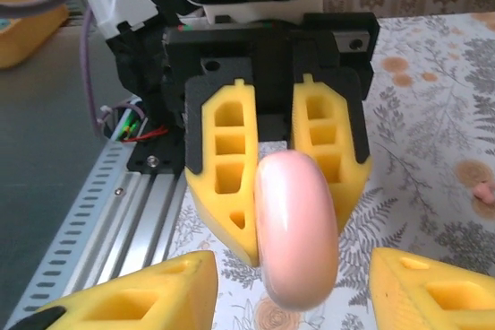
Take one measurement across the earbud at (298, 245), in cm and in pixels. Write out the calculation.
Physical size ≈ 4.5 cm
Edge pixels: (289, 150), (305, 309)
Size in pixels = √((305 − 289)² + (309 − 150)²) = 160 px
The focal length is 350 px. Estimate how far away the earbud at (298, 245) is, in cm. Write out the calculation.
Distance = focal length × physical size / size in pixels = 350 × 4.5 / 160 = 9.8 cm
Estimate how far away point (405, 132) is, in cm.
43.1
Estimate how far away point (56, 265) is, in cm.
34.7
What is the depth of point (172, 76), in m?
0.16
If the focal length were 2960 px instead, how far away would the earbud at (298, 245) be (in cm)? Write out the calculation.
Distance = focal length × physical size / size in pixels = 2960 × 4.5 / 160 = 83.2 cm
